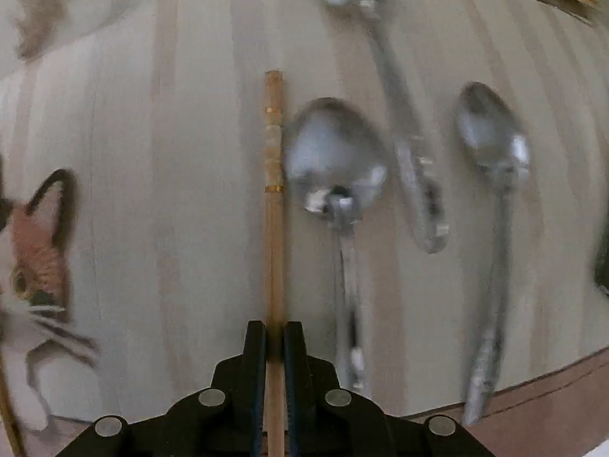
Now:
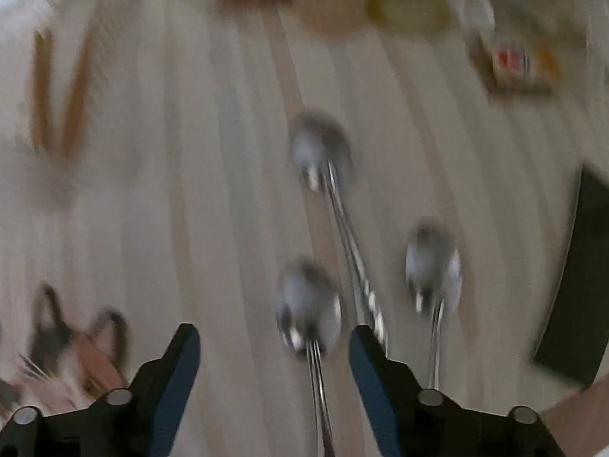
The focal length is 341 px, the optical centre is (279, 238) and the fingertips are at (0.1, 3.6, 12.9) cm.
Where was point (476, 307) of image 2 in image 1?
[540, 200]
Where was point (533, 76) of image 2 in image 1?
out of view
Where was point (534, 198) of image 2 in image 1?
[584, 99]
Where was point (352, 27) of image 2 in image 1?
out of view
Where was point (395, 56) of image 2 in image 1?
out of view
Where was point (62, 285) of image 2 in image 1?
[10, 154]
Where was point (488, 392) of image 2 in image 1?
[553, 305]
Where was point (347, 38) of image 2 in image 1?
out of view
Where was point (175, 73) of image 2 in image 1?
out of view
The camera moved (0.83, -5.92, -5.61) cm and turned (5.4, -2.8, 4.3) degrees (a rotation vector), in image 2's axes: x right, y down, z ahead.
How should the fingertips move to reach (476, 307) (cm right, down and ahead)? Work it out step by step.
In image 1: (540, 200)
Lens distortion: too large to triangulate
Depth ~ 17.7 cm
Right of the camera ~ 11.7 cm
Down from the camera ~ 4.1 cm
From the fingertips = (right, down, depth) - fingertips = (11.7, 4.1, 17.7) - (0.1, 3.6, 12.9) = (11.6, 0.5, 4.8) cm
Between the fingers? no
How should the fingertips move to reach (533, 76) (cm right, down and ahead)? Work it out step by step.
In image 1: out of view, so can't triangulate
Depth ~ 18.5 cm
Right of the camera ~ 19.5 cm
Down from the camera ~ -12.5 cm
From the fingertips = (right, down, depth) - fingertips = (19.5, -12.5, 18.5) - (0.1, 3.6, 12.9) = (19.4, -16.1, 5.6) cm
Between the fingers? no
